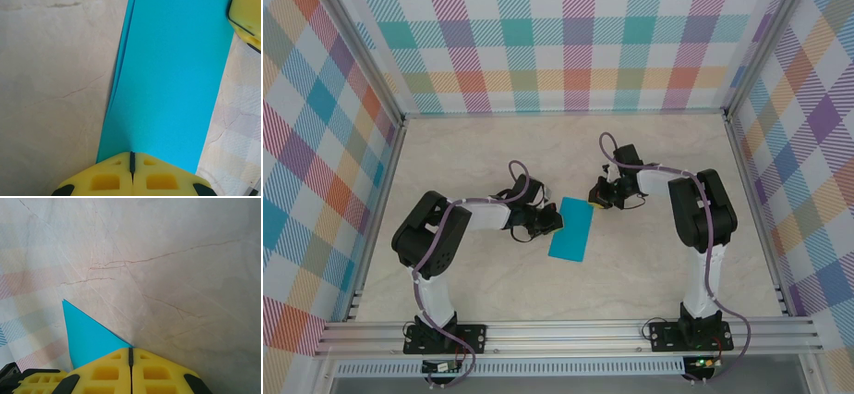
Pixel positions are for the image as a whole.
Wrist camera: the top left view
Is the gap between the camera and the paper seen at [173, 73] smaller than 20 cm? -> Yes.
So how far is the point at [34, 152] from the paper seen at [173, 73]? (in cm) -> The distance is about 7 cm.
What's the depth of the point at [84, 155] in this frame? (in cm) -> The point at [84, 155] sits about 8 cm away.
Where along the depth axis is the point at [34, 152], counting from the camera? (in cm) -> Roughly 6 cm from the viewpoint.
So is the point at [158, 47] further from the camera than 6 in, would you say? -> No.
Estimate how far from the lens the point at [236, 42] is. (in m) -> I'd estimate 0.15 m.
